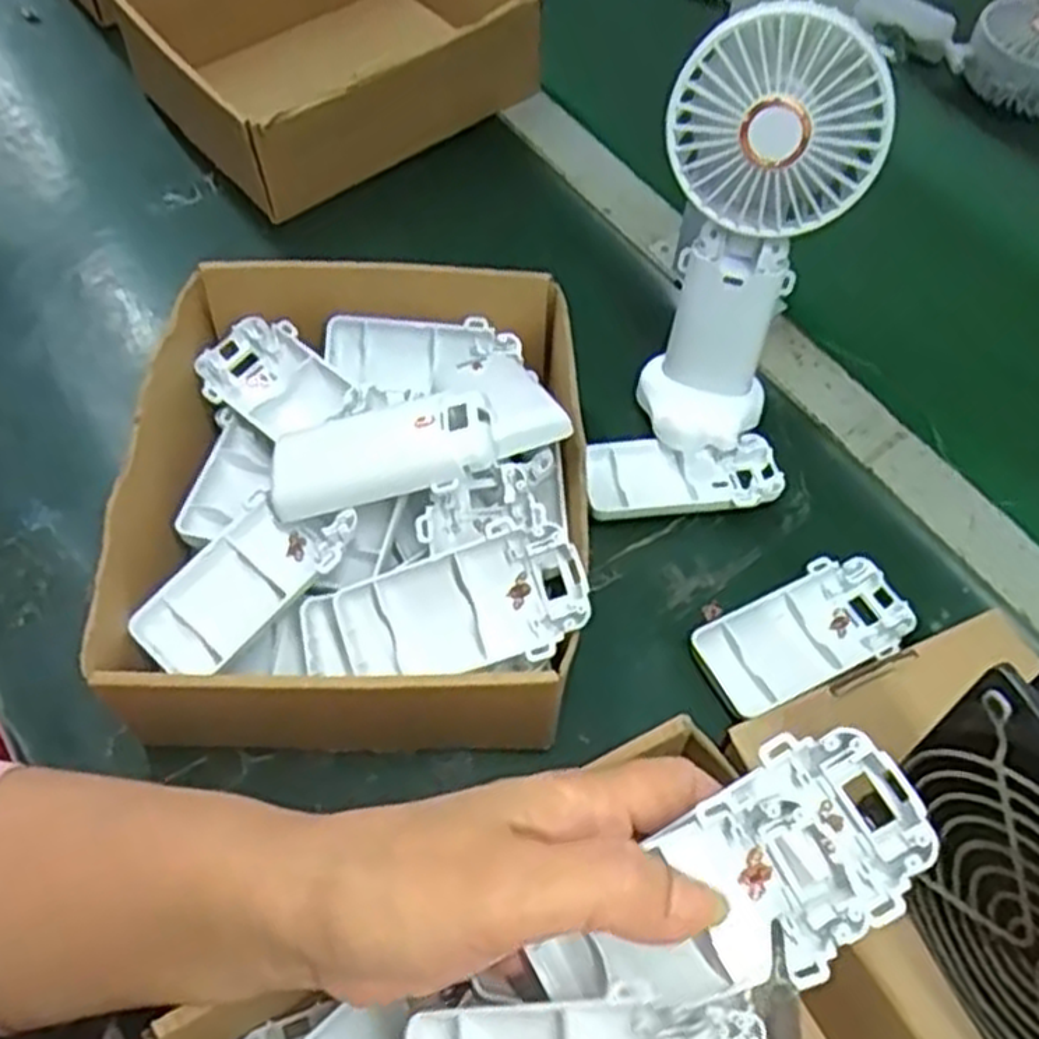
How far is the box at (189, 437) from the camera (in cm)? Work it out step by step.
Edge pixels: (106, 509), (589, 509)
Physical size: about 21.0 cm
Size in pixels = 589 - 106 = 483 px
Focal length: about 950 px
Depth = focal length * physical size / size in pixels = 950 * 21.0 / 483 = 41.3 cm
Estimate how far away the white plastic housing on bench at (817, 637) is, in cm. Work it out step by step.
Edge pixels: (709, 681), (893, 589)
Physical size: about 9.2 cm
Size in pixels = sqrt((893 - 709)^2 + (681 - 589)^2) = 206 px
Depth = focal length * physical size / size in pixels = 950 * 9.2 / 206 = 42.4 cm
